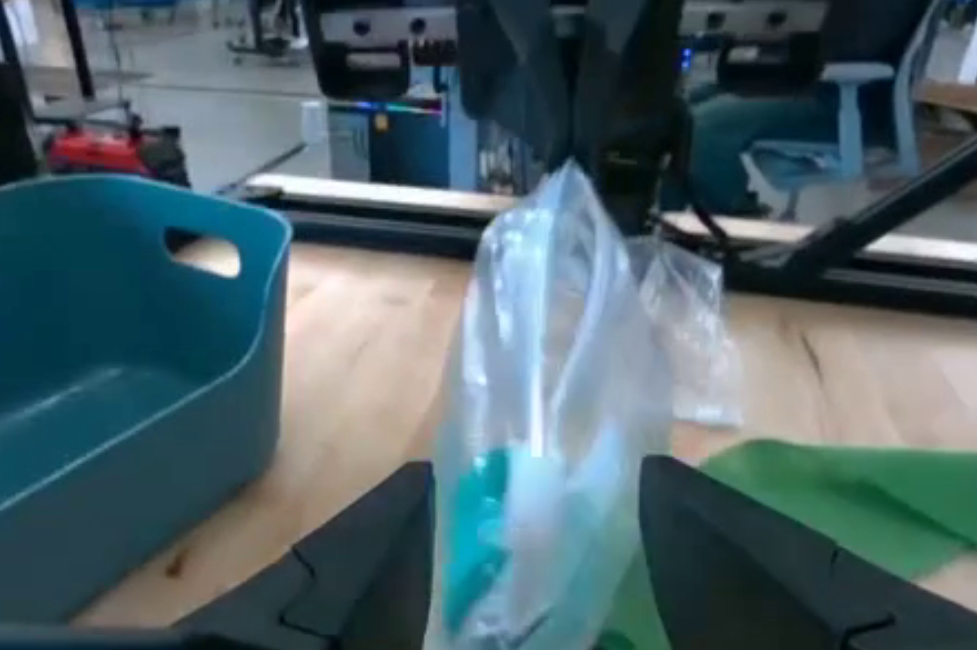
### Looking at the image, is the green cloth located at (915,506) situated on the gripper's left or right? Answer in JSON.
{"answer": "right"}

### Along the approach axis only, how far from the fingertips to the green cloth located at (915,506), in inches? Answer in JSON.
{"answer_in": 7.8}

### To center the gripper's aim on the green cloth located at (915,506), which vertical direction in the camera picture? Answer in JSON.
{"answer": "down"}

